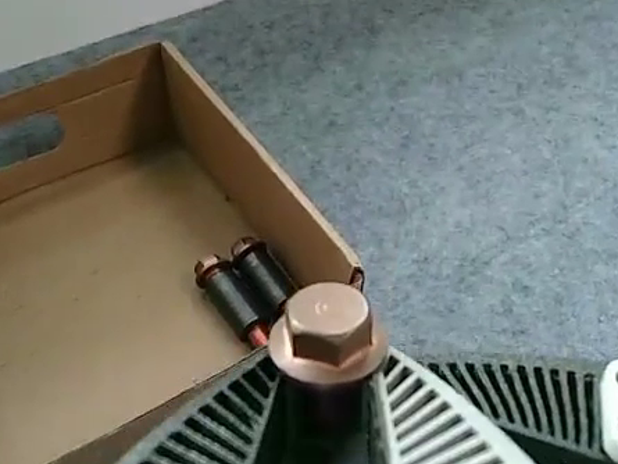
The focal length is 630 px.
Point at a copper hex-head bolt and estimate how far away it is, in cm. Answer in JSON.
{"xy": [322, 328], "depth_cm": 11.0}
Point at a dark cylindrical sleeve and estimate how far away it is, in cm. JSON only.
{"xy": [317, 443], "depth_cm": 11.9}
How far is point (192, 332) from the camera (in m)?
0.312
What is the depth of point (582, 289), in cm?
34.5
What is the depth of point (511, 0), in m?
0.521
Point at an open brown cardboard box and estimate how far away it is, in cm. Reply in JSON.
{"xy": [250, 161], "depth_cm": 31.0}
